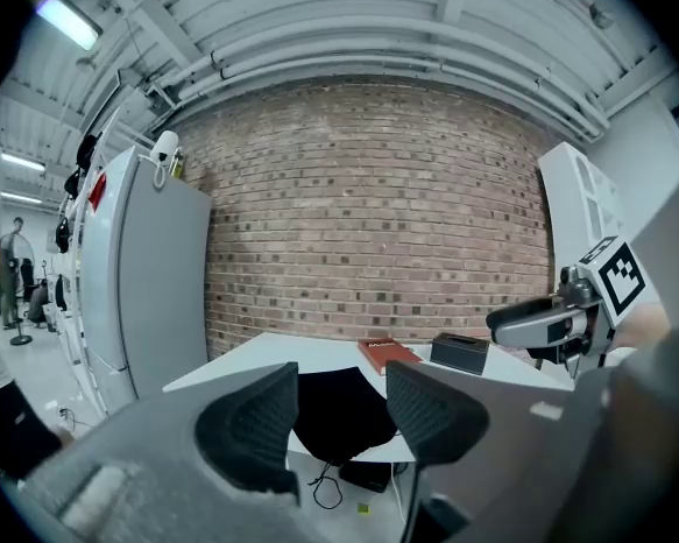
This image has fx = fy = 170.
Give the depth of the spot seen at 337,413 relative to the camera. I need it in m. Just the number.
Answer:
0.33
What distance is pixel 501,304 from the camera at? I need it in m. Just the number.
Answer:
0.75
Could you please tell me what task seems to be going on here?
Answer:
Handling a black item at a table
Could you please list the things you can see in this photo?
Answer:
I can see a brick wall, a tall grey fridge, a white table, a reddish book-like item, a dark box, a black item, gripper jaws, a second gripper with a black-and-white marker, white shelving, ceiling pipes, lights and cords.
how far is pixel 501,304 from pixel 425,256 in real life
I need it in m. Just the number.
Answer:
0.53
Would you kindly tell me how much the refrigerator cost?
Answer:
Sorry, the photo can't show that
Based on this photo, what's the distance between the spot seen at 337,413 and pixel 347,185? I need it in m. Just the number.
Answer:
0.92
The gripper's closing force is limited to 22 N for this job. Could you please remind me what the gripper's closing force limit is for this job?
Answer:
The closing force limit is 22 N.
